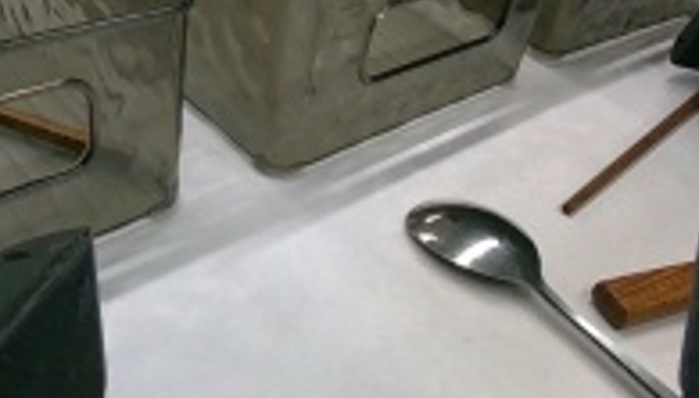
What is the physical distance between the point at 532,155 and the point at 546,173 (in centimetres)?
1.2

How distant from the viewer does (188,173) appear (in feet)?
0.916

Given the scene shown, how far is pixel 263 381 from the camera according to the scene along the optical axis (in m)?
0.217

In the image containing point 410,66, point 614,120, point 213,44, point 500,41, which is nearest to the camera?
point 213,44

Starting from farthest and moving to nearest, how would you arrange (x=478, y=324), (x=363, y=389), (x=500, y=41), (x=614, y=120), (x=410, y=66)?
(x=614, y=120) > (x=500, y=41) > (x=410, y=66) > (x=478, y=324) > (x=363, y=389)

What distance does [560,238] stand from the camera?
0.941 ft

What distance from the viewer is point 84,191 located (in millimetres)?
230

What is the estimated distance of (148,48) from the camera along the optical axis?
0.214 metres

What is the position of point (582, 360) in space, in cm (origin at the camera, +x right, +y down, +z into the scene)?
(7.2, 5.0, 24.2)

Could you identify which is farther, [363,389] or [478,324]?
[478,324]

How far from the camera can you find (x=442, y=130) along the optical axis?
0.329 metres

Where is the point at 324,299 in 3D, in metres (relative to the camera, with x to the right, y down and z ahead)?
(-0.008, 0.032, 0.244)

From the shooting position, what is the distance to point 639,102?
1.231 feet

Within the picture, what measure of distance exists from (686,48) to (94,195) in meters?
0.297

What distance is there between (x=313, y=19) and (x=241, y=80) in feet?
0.137

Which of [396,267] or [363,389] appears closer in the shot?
[363,389]

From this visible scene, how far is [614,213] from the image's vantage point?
0.304 meters

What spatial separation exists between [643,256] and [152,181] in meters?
0.177

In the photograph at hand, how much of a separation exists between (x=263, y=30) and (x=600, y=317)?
146 mm

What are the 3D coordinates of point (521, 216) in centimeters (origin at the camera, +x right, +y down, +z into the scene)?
(6.4, 0.7, 29.3)

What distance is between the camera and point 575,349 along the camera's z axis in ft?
0.805

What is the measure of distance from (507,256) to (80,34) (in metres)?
0.155

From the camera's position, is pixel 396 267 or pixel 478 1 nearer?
pixel 396 267
